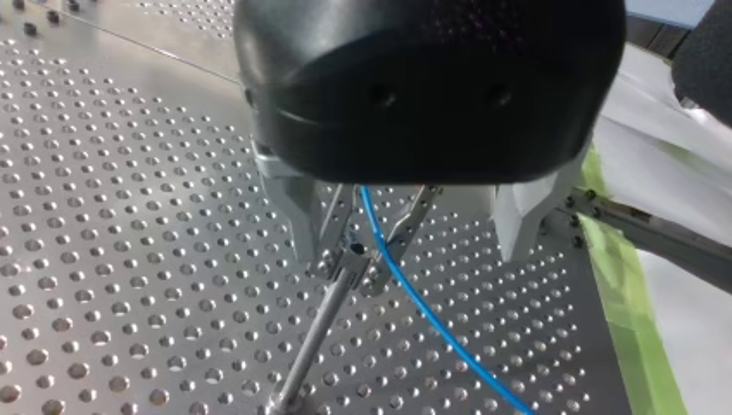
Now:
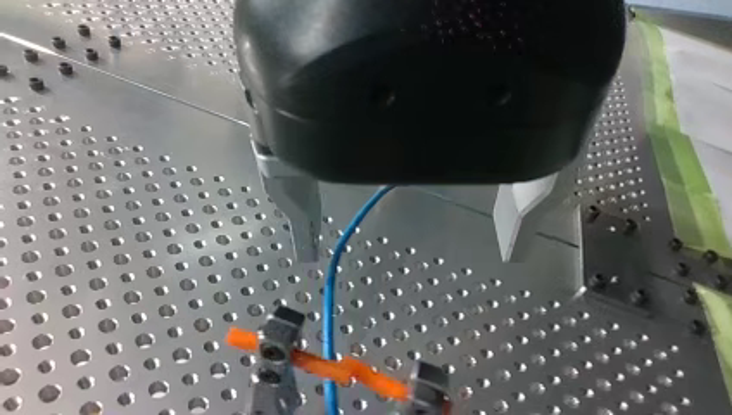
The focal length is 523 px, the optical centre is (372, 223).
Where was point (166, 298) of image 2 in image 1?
[180, 207]
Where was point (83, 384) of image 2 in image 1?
[128, 266]
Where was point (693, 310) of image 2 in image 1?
[575, 230]
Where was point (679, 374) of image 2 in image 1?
[563, 272]
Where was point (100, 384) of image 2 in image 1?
[142, 266]
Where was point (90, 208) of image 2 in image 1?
[102, 137]
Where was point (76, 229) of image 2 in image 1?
[95, 152]
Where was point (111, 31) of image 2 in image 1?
out of view
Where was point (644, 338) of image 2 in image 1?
[539, 247]
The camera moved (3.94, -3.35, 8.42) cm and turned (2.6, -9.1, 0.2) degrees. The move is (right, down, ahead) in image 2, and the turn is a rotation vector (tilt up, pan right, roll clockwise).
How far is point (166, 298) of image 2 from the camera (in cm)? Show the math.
Match in image 1: (180, 207)
Lens distortion: small
Without the rotation = (180, 207) rotated by (-2.6, 9.1, -0.2) degrees = (270, 231)
Disparity in x = 270 - 166 = 104 px
Pixels from centre = 270 - 372 = -102 px
Depth = (focal length × move right - pixels from centre × move ahead) / disparity = (523 × 3.94 - (-102) × 8.42) / 104 = (2060.62 - (-858.84)) / 104 = 2919.46 / 104 = 28.1 cm
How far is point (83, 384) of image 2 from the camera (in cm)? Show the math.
Match in image 1: (128, 266)
Lens distortion: small
Without the rotation = (128, 266) rotated by (-2.6, 9.1, -0.2) degrees = (222, 288)
Disparity in x = 222 - 83 = 139 px
Pixels from centre = 222 - 372 = -150 px
Depth = (focal length × move right - pixels from centre × move ahead) / disparity = (523 × 3.94 - (-150) × 8.42) / 139 = (2060.62 - (-1263)) / 139 = 3323.62 / 139 = 23.9 cm
